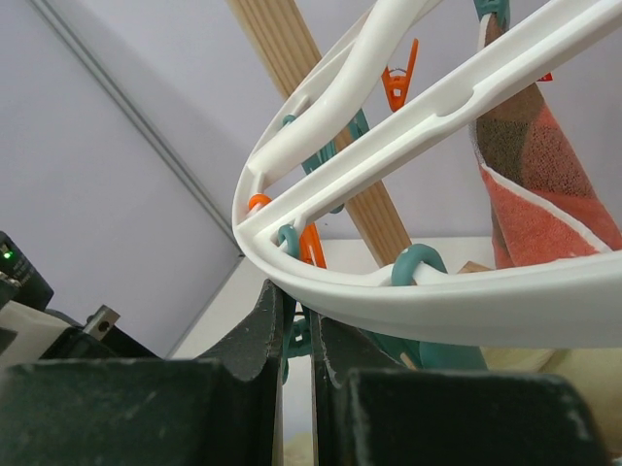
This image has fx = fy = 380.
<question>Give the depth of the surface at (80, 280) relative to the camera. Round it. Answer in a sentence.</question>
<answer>I'd say 32 inches.</answer>
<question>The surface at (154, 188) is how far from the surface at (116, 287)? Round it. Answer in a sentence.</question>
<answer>I'd say 10 inches.</answer>
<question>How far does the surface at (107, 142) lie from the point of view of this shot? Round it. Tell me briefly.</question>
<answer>Estimated at 34 inches.</answer>
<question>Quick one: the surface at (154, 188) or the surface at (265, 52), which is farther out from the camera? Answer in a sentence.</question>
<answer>It would be the surface at (154, 188).</answer>
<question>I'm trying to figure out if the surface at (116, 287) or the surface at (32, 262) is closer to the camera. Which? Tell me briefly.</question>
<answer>Should be the surface at (32, 262).</answer>
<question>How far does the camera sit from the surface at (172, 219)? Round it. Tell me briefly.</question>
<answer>39 inches or so.</answer>
